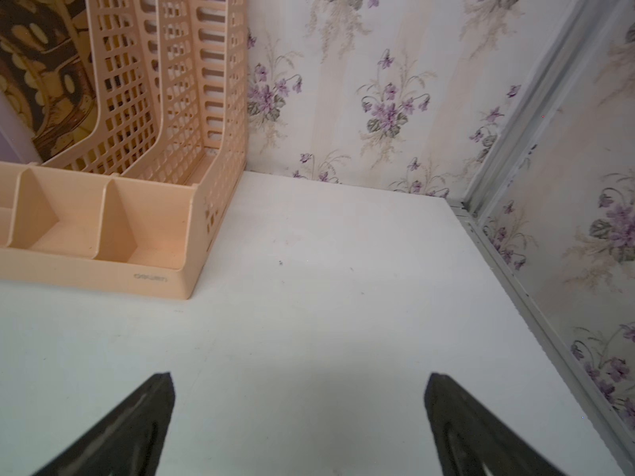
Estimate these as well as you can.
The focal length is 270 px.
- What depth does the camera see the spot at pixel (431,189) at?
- 59.0 centimeters
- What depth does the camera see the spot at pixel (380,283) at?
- 34.3 centimeters
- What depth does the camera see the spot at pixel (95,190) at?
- 25.6 centimeters
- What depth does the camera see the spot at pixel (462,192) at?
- 59.4 centimeters
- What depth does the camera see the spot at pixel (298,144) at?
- 52.5 centimeters
